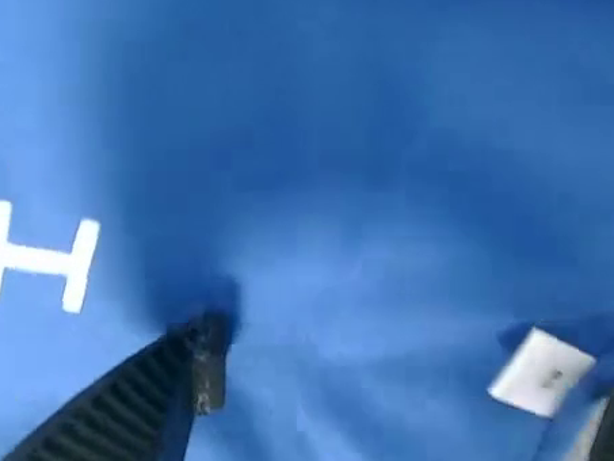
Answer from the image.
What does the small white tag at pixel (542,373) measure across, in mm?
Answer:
16 mm
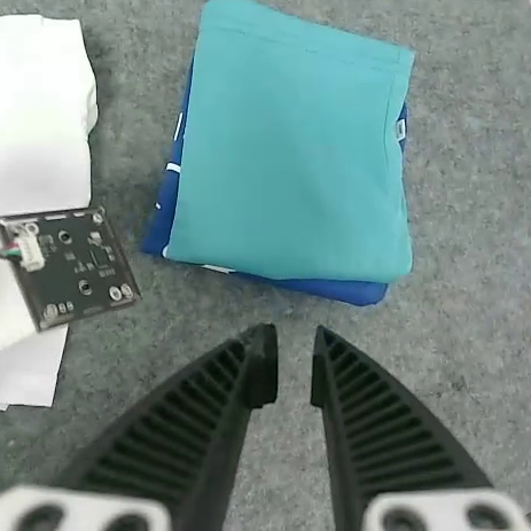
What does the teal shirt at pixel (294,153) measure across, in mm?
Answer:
143 mm
